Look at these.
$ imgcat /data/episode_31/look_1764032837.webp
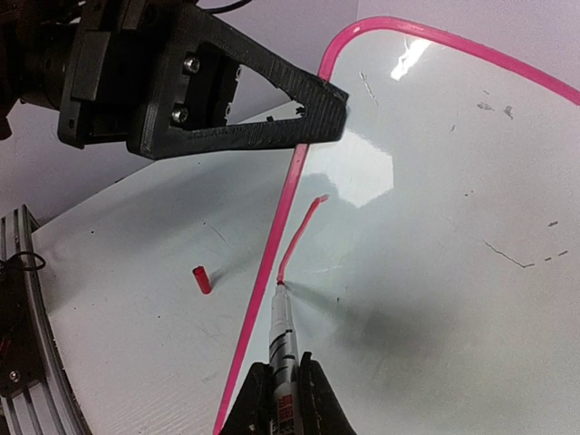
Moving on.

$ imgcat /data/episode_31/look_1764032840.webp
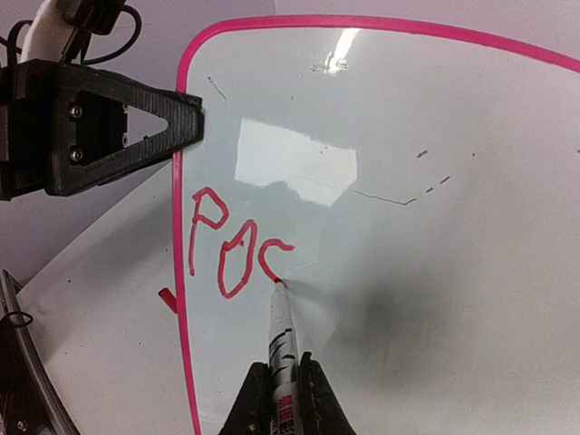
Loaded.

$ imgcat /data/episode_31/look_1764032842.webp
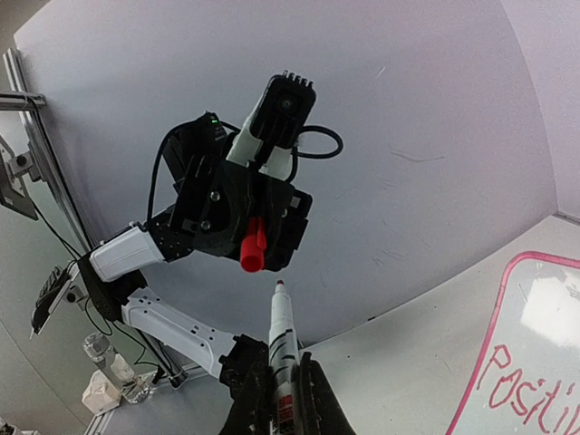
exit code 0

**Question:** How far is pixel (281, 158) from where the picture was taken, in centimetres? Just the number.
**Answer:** 24

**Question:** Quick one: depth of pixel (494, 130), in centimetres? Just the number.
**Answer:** 55

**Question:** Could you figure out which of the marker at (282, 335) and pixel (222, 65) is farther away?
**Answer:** pixel (222, 65)

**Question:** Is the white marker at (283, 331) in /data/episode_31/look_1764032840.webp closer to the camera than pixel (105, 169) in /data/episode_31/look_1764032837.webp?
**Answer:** Yes

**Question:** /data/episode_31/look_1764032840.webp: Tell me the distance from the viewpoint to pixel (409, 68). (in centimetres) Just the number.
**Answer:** 11

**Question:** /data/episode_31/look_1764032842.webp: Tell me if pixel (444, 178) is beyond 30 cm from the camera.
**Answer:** Yes

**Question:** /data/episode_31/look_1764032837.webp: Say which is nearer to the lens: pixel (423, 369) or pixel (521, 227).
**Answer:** pixel (521, 227)

